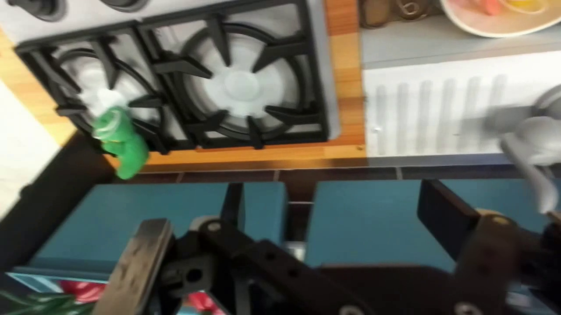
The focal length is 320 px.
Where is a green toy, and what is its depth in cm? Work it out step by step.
Position in the image: (123, 144)
Edges: (103, 112), (139, 171)
Size in pixels = √((139 - 103)² + (171 - 112)²) = 69 px
Physical size ≈ 6.4 cm
Distance from the camera = focal length · physical size / size in pixels = 320 · 6.4 / 69 = 29.7 cm
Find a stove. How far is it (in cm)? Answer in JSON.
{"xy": [85, 17], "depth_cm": 26.9}
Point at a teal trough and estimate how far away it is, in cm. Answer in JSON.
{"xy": [127, 203], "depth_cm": 35.2}
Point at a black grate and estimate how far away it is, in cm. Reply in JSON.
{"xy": [106, 61], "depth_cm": 27.4}
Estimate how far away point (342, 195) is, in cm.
29.8
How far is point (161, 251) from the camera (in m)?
0.10
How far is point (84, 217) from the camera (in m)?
0.35
